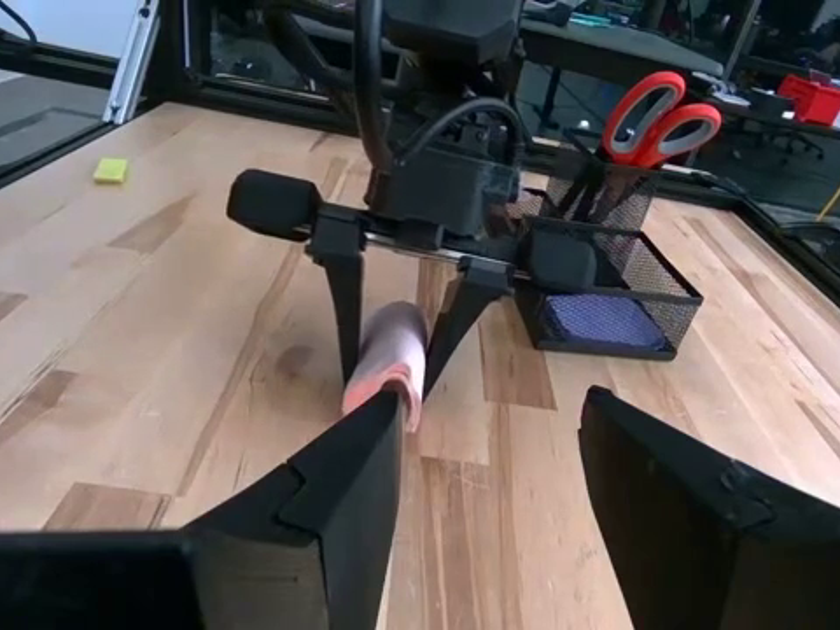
the organizer at pixel (627, 317) left/right of gripper = right
gripper approach offset of the organizer at pixel (627, 317) (metres) = 0.275
